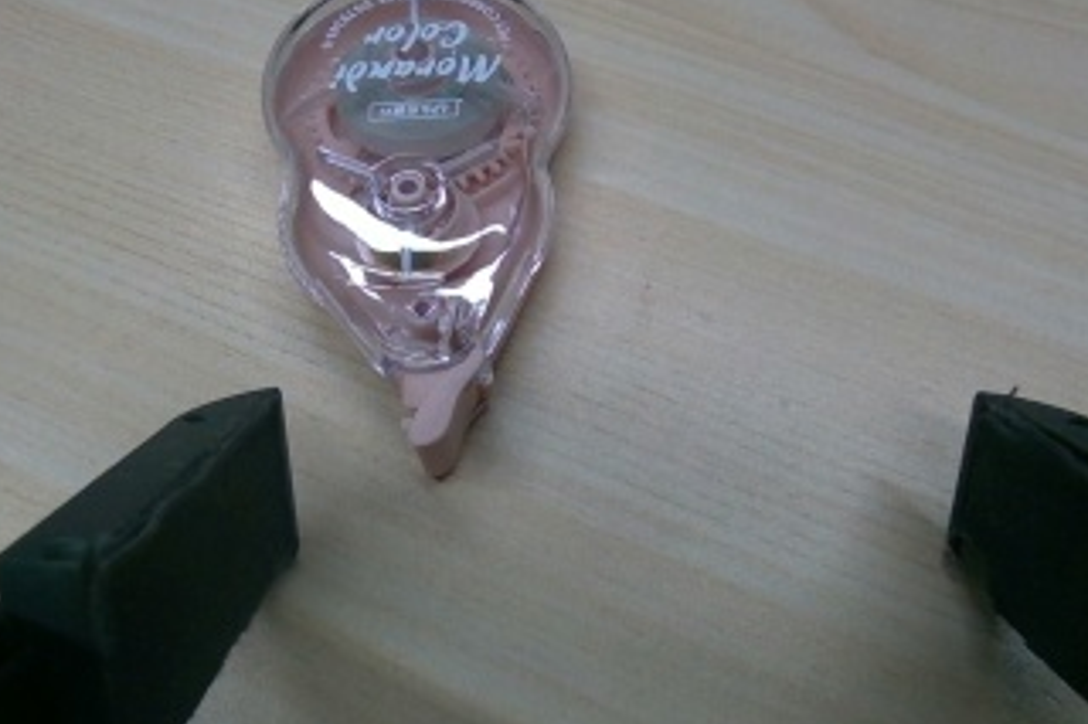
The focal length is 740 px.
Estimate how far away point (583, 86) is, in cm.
14.3
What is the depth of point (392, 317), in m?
0.107
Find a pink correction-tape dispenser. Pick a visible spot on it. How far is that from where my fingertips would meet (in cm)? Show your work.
Where the fingertips would meet: at (614, 416), depth ~ 11.2 cm
Pink correction-tape dispenser: at (416, 86), depth ~ 12.2 cm
Forward = object depth - fingertip depth = 12.2 - 11.2 = 1.0 cm
Right of the fingertips ~ -3.2 cm
Down from the fingertips ~ -5.4 cm
Total distance = sqrt(forward**2 + right**2 + down**2) = sqrt(1.0**2 + (-3.2)**2 + (-5.4)**2) = 6.4 cm
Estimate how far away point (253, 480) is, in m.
0.076
